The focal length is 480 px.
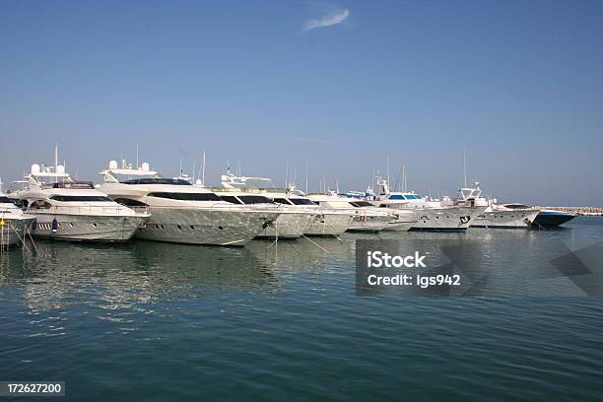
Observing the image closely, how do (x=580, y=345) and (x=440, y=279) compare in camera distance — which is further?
(x=440, y=279)

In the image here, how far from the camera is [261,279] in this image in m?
19.1

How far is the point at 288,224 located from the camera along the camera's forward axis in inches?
1423

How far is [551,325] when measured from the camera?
12.7m

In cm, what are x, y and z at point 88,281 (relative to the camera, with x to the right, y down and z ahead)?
(-779, 293, 1766)

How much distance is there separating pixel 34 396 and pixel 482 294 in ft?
45.7

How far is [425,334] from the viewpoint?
38.2 feet

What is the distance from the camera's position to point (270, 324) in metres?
12.3

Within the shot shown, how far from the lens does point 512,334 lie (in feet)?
38.7

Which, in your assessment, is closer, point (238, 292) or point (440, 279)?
point (238, 292)

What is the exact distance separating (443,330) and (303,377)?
4.85 meters

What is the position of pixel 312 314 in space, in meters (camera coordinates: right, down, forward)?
(0.32, 3.18, 13.50)

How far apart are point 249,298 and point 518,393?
9.12 meters

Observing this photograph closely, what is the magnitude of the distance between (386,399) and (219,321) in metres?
5.82

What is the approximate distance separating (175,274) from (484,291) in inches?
469

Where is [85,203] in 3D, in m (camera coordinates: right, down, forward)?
(-13.42, 0.15, 30.00)

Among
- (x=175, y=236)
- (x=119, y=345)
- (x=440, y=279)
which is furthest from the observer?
(x=175, y=236)

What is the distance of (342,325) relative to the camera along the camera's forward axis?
12344 millimetres

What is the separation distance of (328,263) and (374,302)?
31.6 feet

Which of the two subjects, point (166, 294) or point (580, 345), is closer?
point (580, 345)

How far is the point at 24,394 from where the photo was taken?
780 cm

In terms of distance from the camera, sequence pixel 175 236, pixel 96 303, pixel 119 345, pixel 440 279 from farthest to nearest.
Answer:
pixel 175 236
pixel 440 279
pixel 96 303
pixel 119 345

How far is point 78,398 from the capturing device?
7648mm
